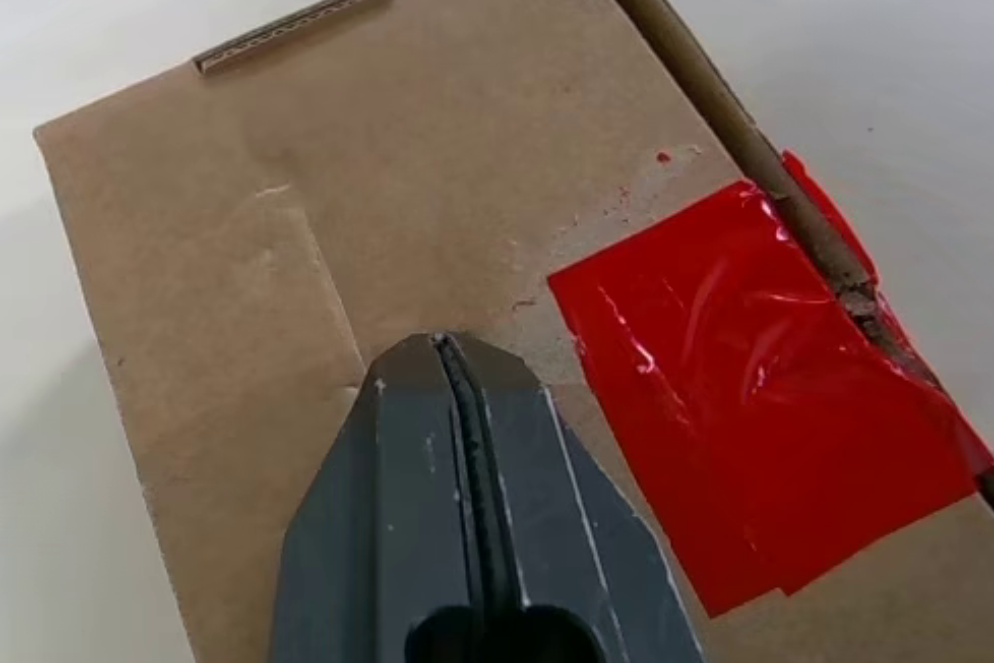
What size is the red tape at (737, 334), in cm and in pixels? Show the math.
True span ≈ 4.4 cm
Endpoints: (672, 217), (857, 549)
Span in pixels = √((857 − 672)² + (549 − 217)²) = 380 px
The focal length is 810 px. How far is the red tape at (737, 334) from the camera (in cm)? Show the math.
Distance from the camera = focal length × true span / span in pixels = 810 × 4.4 / 380 = 9.4 cm
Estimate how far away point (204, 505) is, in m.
0.096
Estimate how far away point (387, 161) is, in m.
0.111
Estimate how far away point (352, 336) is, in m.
0.104
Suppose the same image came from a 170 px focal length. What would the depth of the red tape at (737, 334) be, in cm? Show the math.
Distance from the camera = focal length × true span / span in pixels = 170 × 4.4 / 380 = 2.0 cm
